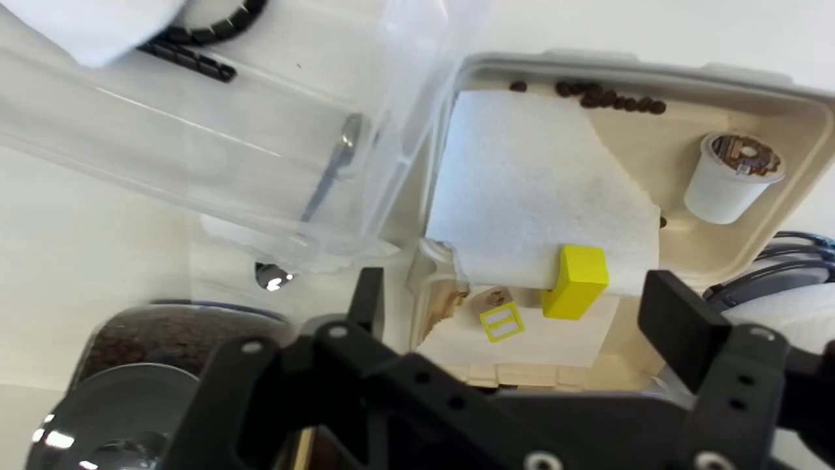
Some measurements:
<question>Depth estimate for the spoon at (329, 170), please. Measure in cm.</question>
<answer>34.1 cm</answer>
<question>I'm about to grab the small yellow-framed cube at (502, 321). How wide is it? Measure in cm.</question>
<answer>3.3 cm</answer>
